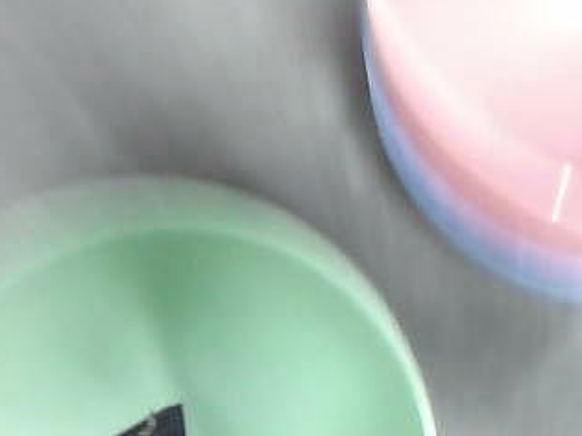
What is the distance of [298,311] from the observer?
23.7 centimetres

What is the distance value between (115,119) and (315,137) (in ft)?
0.25

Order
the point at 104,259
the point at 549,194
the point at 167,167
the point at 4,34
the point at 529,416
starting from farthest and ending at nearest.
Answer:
the point at 4,34
the point at 167,167
the point at 529,416
the point at 104,259
the point at 549,194

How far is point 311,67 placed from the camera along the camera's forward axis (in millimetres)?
322

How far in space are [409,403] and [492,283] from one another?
0.09m

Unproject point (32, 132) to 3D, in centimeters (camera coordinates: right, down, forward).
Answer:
(-9.4, -3.1, 33.2)

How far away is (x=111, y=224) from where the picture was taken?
24.2 cm

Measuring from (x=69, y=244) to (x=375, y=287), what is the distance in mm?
102

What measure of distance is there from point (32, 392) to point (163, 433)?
0.494ft

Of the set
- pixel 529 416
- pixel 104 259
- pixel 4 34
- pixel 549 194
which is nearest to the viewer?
pixel 549 194

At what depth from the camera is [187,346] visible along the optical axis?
0.828 ft

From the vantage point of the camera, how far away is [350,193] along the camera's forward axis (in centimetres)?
30.4

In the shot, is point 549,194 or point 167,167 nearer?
point 549,194

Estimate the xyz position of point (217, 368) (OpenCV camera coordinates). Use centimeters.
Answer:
(-2.2, 4.4, 25.1)

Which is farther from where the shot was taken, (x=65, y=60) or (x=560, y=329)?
(x=65, y=60)

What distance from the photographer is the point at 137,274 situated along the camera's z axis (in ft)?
0.81

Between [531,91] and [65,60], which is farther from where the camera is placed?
[65,60]

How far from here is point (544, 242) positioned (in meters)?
0.22

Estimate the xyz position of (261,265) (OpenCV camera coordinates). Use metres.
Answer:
(-0.008, 0.013, 0.236)

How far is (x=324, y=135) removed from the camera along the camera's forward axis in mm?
313

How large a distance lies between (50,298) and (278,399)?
0.232 ft

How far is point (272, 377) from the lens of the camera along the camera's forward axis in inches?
9.66

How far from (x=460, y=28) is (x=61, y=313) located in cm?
15.5
